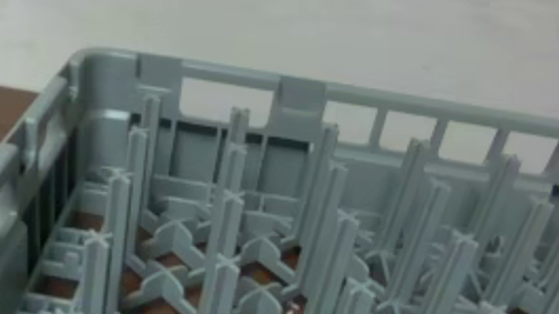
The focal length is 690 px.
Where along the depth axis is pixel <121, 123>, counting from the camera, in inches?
18.1 in.
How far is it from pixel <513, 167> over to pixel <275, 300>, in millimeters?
162 mm.
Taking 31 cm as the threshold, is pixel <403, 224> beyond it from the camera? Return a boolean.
True
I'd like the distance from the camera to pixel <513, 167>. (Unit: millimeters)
430 mm.
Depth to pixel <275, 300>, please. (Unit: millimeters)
374 mm.
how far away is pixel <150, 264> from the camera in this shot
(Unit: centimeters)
38.4 cm.
